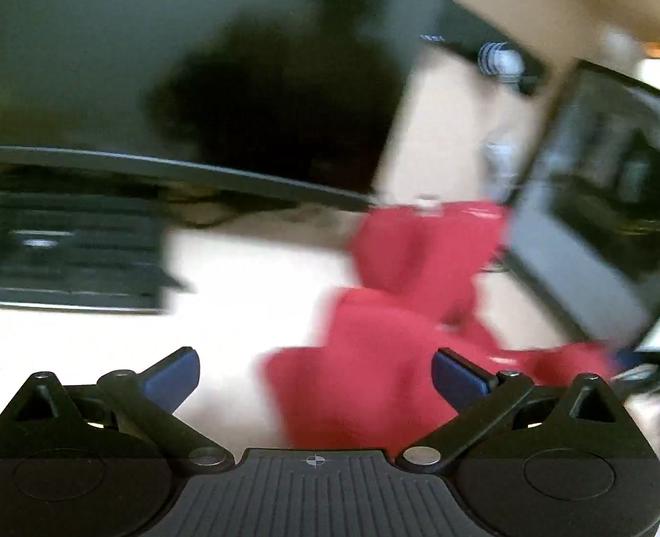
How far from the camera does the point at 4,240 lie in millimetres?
214

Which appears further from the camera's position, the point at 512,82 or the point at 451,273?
the point at 512,82

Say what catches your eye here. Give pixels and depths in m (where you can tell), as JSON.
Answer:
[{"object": "garment", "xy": [376, 379]}, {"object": "laptop", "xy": [605, 209], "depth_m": 0.414}, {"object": "dark monitor", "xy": [167, 62], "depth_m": 0.234}]

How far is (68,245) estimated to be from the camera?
0.247m

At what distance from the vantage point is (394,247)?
350 millimetres

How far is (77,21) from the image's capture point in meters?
0.186

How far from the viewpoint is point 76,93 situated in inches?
8.59

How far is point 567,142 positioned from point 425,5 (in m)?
0.375

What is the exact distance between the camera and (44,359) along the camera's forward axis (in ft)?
0.637

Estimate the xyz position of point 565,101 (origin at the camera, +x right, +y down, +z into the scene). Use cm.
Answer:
(40.0, -27.2, 46.5)

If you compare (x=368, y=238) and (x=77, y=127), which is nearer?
(x=77, y=127)

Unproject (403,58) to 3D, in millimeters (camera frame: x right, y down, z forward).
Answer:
(69, -189, 285)

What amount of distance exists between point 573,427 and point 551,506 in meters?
0.026

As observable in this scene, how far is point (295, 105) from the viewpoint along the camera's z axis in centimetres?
28.5

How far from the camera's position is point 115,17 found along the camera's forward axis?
0.649 feet

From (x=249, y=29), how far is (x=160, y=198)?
0.588ft

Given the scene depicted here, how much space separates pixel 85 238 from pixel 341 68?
0.265 m

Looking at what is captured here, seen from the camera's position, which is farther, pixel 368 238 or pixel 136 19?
pixel 368 238
